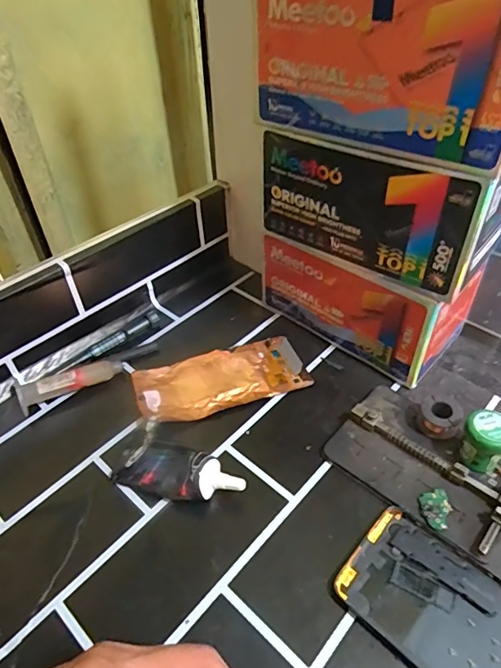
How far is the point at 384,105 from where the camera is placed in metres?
0.282

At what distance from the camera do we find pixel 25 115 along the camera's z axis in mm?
648

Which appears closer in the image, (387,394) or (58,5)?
(387,394)

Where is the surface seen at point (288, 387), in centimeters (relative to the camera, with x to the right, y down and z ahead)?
(3.4, 4.7, 41.0)

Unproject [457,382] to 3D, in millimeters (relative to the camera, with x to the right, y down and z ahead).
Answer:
(183, 43, 411)

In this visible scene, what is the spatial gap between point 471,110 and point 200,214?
11.64 inches

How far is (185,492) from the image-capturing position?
33.1cm

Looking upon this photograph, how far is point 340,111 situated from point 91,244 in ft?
0.797

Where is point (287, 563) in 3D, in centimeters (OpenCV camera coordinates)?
(2.4, 15.1, 30.5)

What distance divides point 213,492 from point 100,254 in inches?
9.31

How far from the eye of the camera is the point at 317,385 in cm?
41.5

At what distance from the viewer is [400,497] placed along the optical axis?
0.331m

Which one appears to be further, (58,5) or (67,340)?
(58,5)

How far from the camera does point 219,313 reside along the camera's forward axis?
0.502 meters

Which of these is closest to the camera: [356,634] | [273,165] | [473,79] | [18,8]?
[473,79]

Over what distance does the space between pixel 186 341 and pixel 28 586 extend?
246 millimetres

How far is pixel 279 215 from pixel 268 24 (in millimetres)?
136

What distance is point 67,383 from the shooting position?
15.71 inches

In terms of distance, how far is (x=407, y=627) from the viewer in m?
0.275

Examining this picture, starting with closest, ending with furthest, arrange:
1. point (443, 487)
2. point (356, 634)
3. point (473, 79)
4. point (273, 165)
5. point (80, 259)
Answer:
point (473, 79) → point (356, 634) → point (443, 487) → point (273, 165) → point (80, 259)

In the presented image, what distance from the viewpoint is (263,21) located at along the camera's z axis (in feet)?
0.983

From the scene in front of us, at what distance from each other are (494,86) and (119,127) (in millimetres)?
707

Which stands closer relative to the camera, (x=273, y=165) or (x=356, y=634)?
(x=356, y=634)
